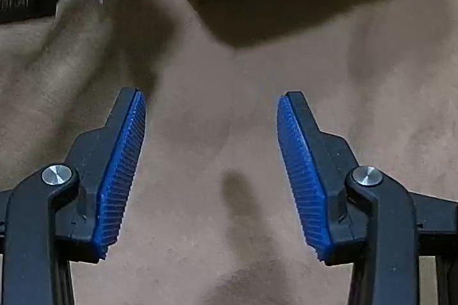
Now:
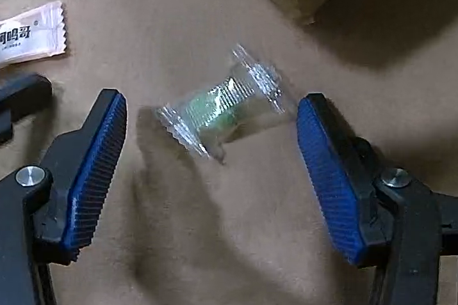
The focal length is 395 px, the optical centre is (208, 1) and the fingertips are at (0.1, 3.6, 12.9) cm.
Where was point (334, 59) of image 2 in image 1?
[210, 36]
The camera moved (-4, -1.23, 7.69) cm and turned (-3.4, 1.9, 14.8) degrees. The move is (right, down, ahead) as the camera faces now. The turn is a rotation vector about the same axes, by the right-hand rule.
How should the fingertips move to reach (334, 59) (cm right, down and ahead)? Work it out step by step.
In image 1: (210, 36)
Lens distortion: small
Corrected for the turn = (210, 36) rotated by (3.4, -1.9, -14.8) degrees = (203, 13)
Shift in x = 203 − 334 = -131 px
Pixels from centre = 203 − 208 = -5 px
Depth = (focal length × move right − pixels from centre × move ahead) ÷ shift = (395 × (-4) − (-5) × 7.69) ÷ (-131) = (-1580 − (-38.45)) ÷ (-131) = -1541.55 ÷ (-131) = 11.8 cm
Right of the camera ≈ 3.9 cm
Down from the camera ≈ 1.8 cm
From the fingertips = (right, down, depth) − fingertips = (3.9, 1.8, 11.8) − (0.1, 3.6, 12.9) = (3.8, -1.8, -1.1) cm
Between the fingers? no
